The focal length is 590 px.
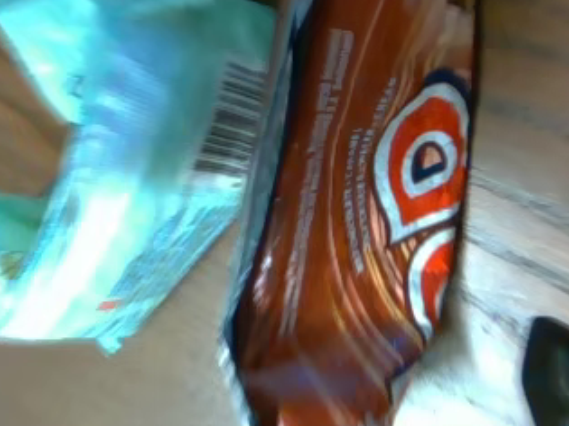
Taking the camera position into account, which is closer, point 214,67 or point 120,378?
point 214,67

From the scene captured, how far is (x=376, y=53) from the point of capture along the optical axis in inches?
3.65

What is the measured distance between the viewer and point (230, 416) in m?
0.180

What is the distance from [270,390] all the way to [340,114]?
51 millimetres

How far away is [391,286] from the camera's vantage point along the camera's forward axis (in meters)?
0.120

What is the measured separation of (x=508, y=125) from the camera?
0.387 ft

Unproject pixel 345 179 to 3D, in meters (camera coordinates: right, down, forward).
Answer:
(0.010, -0.006, 0.103)

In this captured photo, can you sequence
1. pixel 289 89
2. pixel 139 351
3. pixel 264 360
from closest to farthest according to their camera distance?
1. pixel 289 89
2. pixel 264 360
3. pixel 139 351

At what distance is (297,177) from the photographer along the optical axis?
96 millimetres

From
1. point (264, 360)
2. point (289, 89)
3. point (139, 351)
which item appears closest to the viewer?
point (289, 89)

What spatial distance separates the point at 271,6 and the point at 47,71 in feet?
0.173

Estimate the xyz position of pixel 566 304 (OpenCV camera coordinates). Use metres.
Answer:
(0.056, 0.018, 0.123)

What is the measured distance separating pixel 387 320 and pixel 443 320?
22mm

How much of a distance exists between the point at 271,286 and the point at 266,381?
0.061ft

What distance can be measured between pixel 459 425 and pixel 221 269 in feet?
0.230

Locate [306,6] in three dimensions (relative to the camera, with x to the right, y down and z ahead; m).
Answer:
(0.003, -0.029, 0.080)

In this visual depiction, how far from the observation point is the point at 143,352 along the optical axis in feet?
0.626

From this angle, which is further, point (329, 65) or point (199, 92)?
point (199, 92)

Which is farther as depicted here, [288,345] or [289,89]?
[288,345]

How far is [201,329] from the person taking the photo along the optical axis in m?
0.175

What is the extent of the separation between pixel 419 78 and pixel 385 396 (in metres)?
0.063

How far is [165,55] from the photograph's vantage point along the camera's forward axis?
0.107 m

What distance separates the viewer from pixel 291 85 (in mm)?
86
